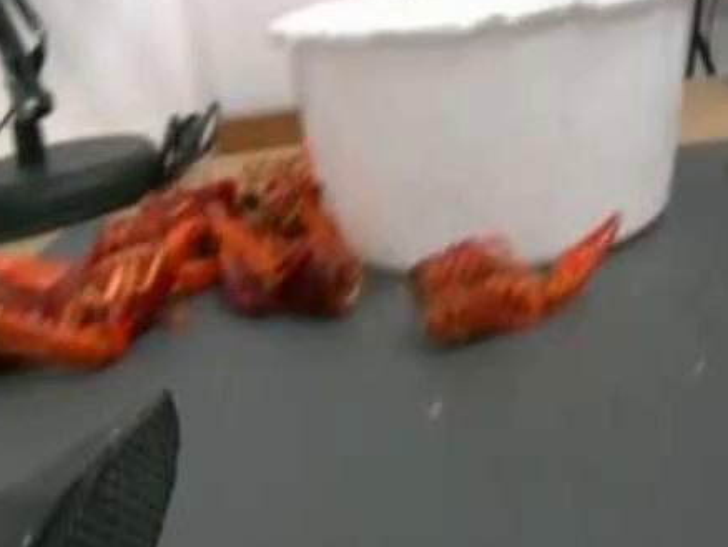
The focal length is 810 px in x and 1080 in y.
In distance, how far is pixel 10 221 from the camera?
571 mm

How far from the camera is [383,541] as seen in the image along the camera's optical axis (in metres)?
0.217

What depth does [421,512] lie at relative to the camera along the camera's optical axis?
0.225 metres

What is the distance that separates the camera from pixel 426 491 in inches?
9.21

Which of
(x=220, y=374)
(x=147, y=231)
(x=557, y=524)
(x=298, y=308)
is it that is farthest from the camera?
(x=147, y=231)

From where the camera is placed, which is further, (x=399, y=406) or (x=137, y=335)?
(x=137, y=335)

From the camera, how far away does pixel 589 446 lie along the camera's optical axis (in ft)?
0.790

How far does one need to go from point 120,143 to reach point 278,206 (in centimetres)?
27.9

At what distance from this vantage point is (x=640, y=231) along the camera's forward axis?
1.281 ft

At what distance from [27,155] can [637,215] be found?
1.497ft

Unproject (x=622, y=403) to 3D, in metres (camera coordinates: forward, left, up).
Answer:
(0.259, -0.084, -0.032)

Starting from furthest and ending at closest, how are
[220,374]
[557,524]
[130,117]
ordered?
[130,117] → [220,374] → [557,524]

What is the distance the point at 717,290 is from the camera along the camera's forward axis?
321 mm

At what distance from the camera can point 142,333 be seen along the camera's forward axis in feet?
1.215

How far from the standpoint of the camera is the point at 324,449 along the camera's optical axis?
263mm

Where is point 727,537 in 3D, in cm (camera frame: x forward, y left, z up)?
(19.6, -9.1, -5.0)

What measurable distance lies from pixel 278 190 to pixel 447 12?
16.9 centimetres

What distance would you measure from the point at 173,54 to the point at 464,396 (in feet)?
1.813

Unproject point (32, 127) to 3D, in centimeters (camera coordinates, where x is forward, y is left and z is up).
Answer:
(62.1, 24.4, 8.0)

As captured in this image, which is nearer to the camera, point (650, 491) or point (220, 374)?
point (650, 491)

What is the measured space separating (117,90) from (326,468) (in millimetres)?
585

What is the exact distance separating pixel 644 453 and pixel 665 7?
0.577ft
